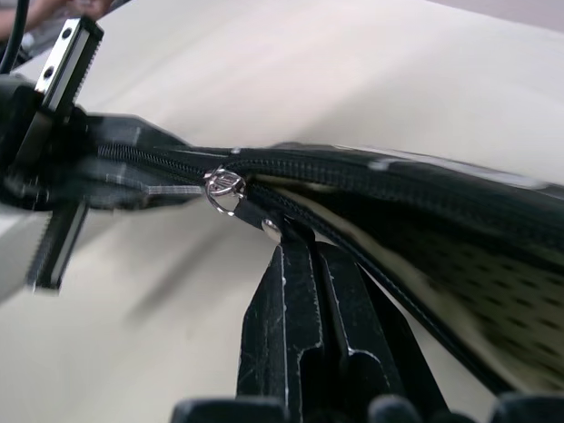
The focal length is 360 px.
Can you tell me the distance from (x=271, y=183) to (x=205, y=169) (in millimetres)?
21

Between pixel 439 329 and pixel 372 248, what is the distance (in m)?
0.022

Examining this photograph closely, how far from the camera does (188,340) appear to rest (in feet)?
0.570

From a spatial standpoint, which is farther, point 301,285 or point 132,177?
point 132,177

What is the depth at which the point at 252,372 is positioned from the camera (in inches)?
2.39

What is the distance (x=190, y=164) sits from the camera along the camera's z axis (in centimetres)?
10.3

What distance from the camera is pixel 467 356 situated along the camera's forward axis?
0.074 meters

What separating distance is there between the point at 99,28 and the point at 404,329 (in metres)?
0.158

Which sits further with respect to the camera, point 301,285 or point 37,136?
point 37,136

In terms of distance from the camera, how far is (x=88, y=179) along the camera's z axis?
13.7cm

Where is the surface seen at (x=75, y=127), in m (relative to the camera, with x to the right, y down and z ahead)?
(-0.083, -0.034, 0.143)

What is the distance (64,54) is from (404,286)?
14.6 cm

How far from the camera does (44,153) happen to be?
0.455ft

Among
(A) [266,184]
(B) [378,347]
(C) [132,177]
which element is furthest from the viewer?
(C) [132,177]

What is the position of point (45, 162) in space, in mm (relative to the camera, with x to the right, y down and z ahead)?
(-93, -20, 139)

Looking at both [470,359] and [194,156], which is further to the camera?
[194,156]

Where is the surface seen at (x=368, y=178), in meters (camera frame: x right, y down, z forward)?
(0.018, -0.007, 0.075)

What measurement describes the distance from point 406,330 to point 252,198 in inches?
1.87

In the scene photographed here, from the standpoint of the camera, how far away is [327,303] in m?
0.066

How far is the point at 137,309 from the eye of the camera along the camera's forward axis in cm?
18.9

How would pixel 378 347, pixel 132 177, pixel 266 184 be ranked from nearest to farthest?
1. pixel 378 347
2. pixel 266 184
3. pixel 132 177

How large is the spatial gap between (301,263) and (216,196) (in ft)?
0.108

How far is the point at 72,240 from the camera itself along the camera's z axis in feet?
0.470
